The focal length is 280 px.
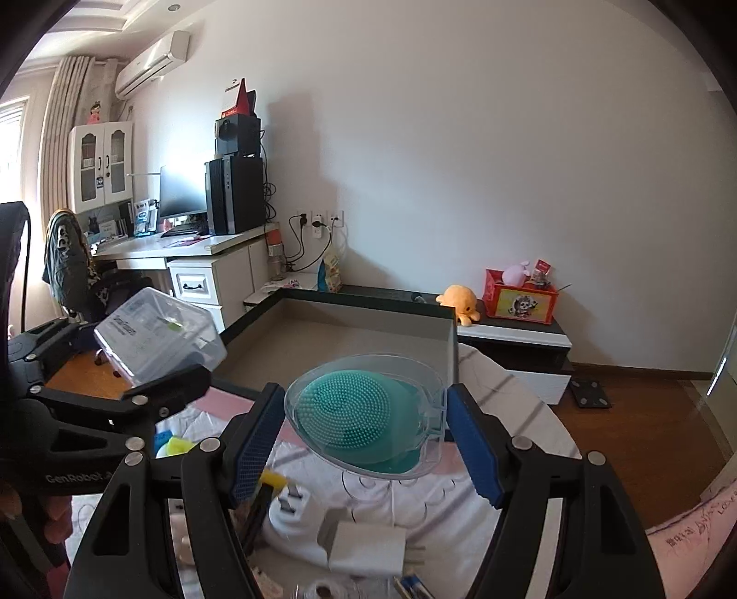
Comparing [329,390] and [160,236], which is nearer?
[329,390]

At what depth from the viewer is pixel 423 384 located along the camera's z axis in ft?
0.403

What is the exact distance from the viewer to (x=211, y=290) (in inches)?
42.03

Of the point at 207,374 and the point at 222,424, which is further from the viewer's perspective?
the point at 222,424

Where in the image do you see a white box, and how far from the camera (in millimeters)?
(369, 544), 148 millimeters

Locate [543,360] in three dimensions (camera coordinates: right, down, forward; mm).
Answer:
(796, 199, 1066)

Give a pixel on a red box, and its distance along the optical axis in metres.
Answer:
(521, 300), 1.123 metres

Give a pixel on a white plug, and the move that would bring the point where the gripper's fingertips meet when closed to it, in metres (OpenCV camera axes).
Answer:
(295, 512), offset (-0.044, 0.087, 0.014)

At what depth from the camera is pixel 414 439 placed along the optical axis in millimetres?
101

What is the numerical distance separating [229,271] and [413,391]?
1.199m

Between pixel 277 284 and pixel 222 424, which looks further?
pixel 277 284

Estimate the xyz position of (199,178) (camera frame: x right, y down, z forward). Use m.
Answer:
(-0.929, -0.778, 1.275)

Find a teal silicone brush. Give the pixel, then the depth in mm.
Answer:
[364,410], 104 mm

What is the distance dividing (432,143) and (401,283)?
0.724 meters

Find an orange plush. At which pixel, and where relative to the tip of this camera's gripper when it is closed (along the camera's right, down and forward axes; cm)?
(461, 300), offset (40.0, -10.0, 98.6)

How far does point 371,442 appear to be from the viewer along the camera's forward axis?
98mm

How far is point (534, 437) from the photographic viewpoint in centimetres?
24.1

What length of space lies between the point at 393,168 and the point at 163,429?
1.330m

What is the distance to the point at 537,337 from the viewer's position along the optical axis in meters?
1.037

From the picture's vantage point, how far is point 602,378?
1299mm

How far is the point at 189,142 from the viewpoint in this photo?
4.428 feet

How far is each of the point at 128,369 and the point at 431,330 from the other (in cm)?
38.3
